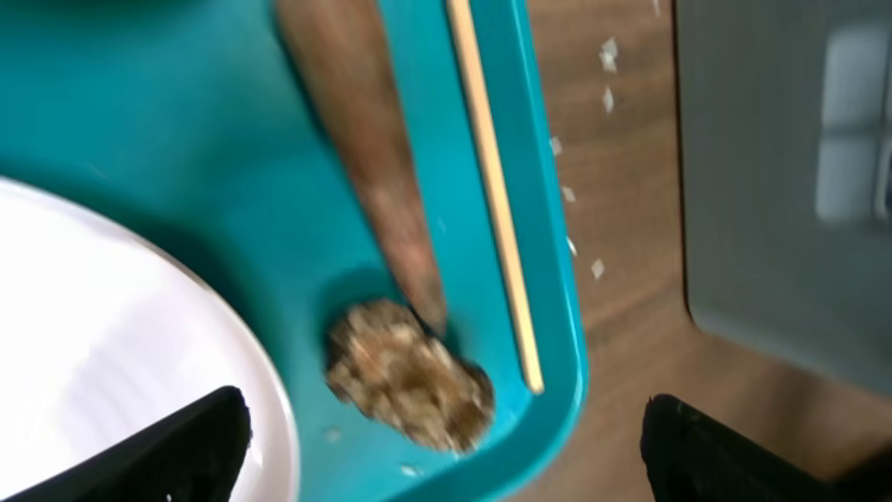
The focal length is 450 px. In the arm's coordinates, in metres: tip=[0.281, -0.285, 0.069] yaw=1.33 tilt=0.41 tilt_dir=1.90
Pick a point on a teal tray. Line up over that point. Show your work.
Teal tray: pixel (159, 127)
Spot straight below the gripper: (381, 314)
Offset right in the picture ~ -0.061 m
Offset up in the picture ~ 0.058 m
Picture right, in the arm's axes = (cos(yaw), sin(yaw)) = (cos(1.33), sin(1.33)) = (0.238, 0.971)
Picture up, in the arm's axes = (-sin(yaw), cos(yaw)) = (-0.971, 0.238)
Move = offset right * picture right + offset up * picture up = -0.061 * (0.238, 0.971) + 0.058 * (-0.971, 0.238) = (-0.071, -0.045) m
New position = tip + move = (0.281, -0.285) + (-0.071, -0.045) = (0.210, -0.330) m
Distance to move = sqrt((-0.071)**2 + (-0.045)**2) = 0.084 m
Lined up to begin with (within 0.02 m)? 0.084 >= 0.02, so no
